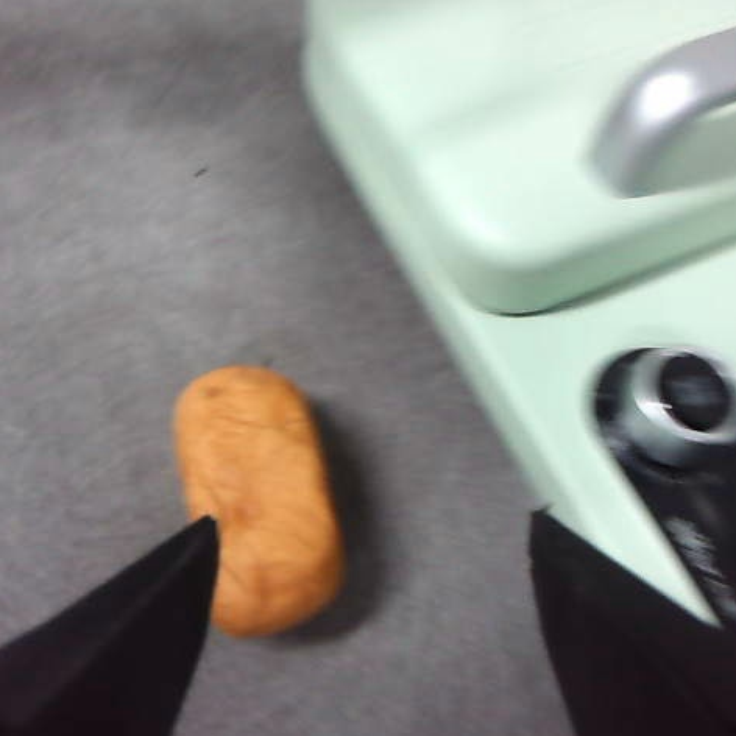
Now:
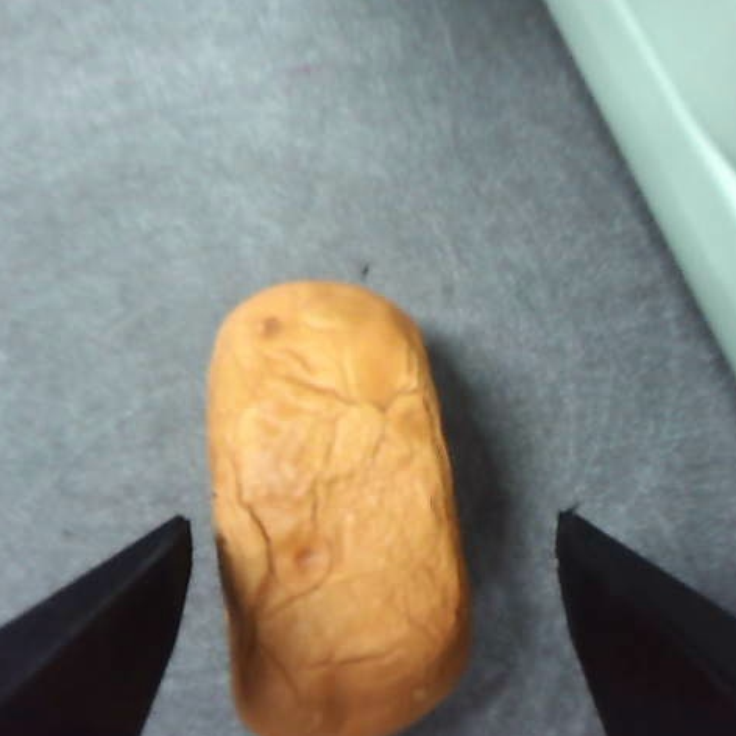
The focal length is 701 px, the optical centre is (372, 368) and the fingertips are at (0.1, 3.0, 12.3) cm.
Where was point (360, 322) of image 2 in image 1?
[267, 385]
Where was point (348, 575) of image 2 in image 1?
[267, 519]
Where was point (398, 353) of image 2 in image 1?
[290, 400]
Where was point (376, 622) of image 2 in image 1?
[284, 544]
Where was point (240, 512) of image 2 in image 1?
[204, 491]
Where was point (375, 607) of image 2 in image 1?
[283, 536]
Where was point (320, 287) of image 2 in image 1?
[241, 369]
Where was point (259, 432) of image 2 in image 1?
[211, 447]
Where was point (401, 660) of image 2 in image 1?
[300, 564]
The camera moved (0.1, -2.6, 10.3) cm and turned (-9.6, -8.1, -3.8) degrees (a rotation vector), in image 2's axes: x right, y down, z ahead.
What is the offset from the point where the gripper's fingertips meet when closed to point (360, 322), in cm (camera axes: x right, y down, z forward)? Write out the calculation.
Same point in image 1: (267, 385)
Lens distortion: small
With the camera's turn undone = (267, 385) rotated by (9.6, 8.1, 3.8) degrees = (369, 263)
Shift in y = 263 - 322 = -59 px
Pixels from centre = 263 - 368 = -105 px
Depth = (focal length * move down - pixels from centre * move ahead) / shift = (701 * (-2.6) - (-105) * 10.3) / (-59) = (-1822.6 - (-1081.5)) / (-59) = -741.1 / (-59) = 12.6 cm
Right of the camera = (x - centre x) * depth / focal length = (360 - 372) * 12.6 / 701 = -0.2 cm
Down from the camera = (y - centre y) * depth / focal length = (322 - 368) * 12.6 / 701 = -0.8 cm
Offset = (right, down, depth) - fingertips = (-0.2, -0.8, 12.6) - (0.1, 3.0, 12.3) = (-0.3, -3.8, 0.3) cm
Between the fingers? no
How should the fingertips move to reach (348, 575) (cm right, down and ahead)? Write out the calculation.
Same point in image 1: (267, 519)
Lens distortion: small
With the camera's turn undone = (267, 519) rotated by (9.6, 8.1, 3.8) degrees = (363, 394)
Shift in y = 394 - 575 = -181 px
Pixels from centre = 394 - 368 = 26 px
Depth = (focal length * move down - pixels from centre * move ahead) / shift = (701 * (-2.6) - 26 * 10.3) / (-181) = (-1822.6 - 267.8) / (-181) = -2090.4 / (-181) = 11.5 cm
Right of the camera = (x - centre x) * depth / focal length = (348 - 372) * 11.5 / 701 = -0.4 cm
Down from the camera = (y - centre y) * depth / focal length = (575 - 368) * 11.5 / 701 = 3.4 cm
Offset = (right, down, depth) - fingertips = (-0.4, 3.4, 11.5) - (0.1, 3.0, 12.3) = (-0.5, 0.4, -0.8) cm
Between the fingers? yes
